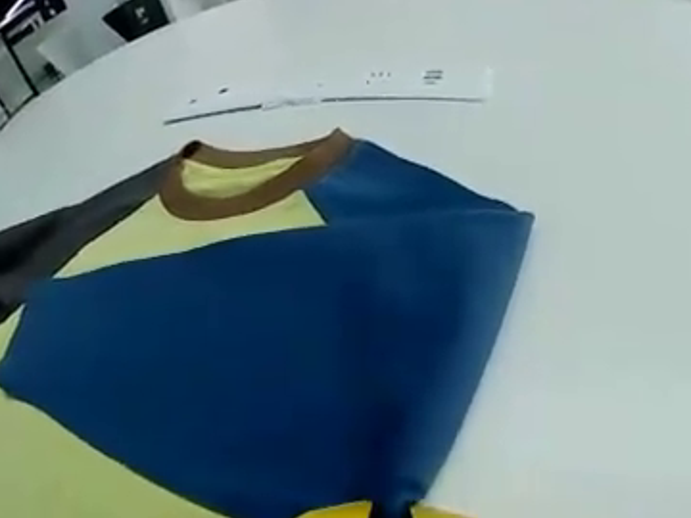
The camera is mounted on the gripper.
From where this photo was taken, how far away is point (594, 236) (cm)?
Roughly 15.7 cm.
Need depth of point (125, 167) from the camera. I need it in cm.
Close to 32.3 cm.
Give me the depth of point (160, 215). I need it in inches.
It's 9.6 in away.
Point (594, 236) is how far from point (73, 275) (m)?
Looks like 0.311 m.
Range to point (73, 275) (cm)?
Roughly 23.6 cm from the viewpoint.
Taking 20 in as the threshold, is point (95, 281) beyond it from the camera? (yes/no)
No.
